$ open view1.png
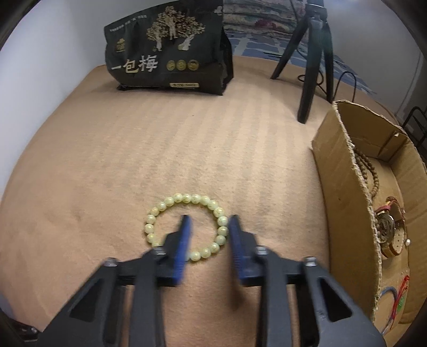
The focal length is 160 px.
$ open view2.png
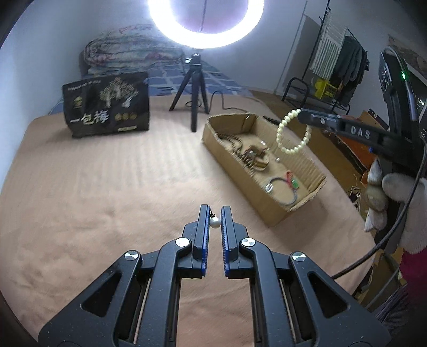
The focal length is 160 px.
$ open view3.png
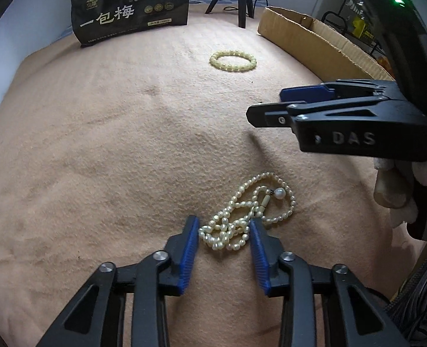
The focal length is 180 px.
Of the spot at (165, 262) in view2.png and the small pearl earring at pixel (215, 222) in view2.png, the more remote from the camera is the small pearl earring at pixel (215, 222) in view2.png.
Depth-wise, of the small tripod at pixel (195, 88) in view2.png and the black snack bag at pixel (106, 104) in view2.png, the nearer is the black snack bag.
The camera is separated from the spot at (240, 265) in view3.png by 4.2 inches.
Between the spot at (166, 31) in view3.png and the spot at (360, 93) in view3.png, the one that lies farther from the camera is the spot at (166, 31) in view3.png.
